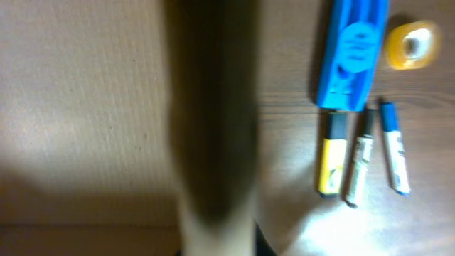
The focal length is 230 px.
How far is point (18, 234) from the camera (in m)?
0.26
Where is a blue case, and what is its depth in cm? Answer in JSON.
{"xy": [359, 15], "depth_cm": 25.5}
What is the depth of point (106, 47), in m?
0.24
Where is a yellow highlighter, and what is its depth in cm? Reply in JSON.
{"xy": [334, 146], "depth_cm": 29.2}
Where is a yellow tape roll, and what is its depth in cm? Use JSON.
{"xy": [413, 43], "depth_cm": 28.5}
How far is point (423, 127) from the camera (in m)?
0.33
